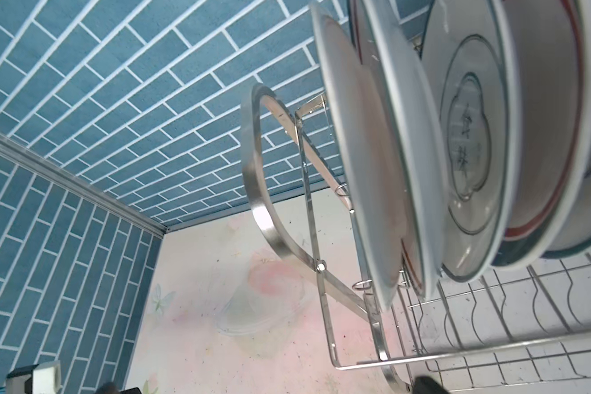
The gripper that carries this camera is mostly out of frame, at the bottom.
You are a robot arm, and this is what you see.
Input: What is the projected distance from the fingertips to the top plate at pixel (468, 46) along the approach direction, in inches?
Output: 5.3 in.
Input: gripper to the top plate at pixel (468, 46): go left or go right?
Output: Right.
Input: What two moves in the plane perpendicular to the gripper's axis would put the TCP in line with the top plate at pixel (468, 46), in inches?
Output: Right 4.6 in, up 3.7 in.
